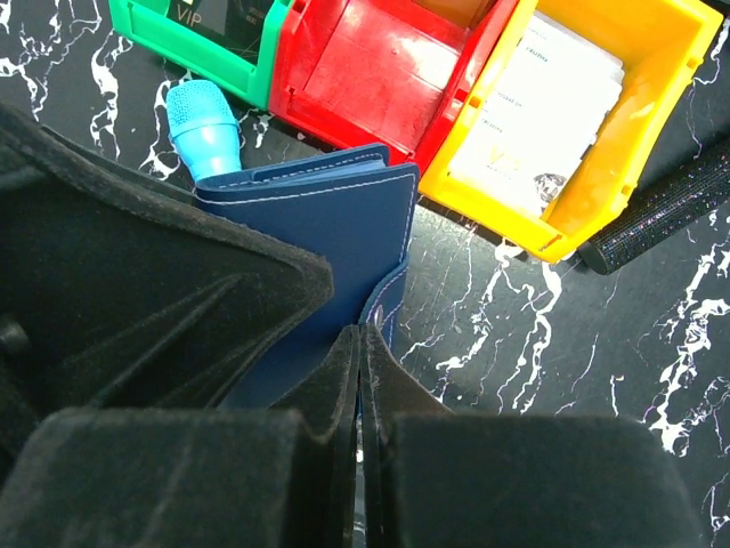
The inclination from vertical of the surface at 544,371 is 90°.
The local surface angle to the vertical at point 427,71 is 88°.
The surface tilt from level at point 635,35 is 85°.
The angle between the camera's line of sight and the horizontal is 86°.
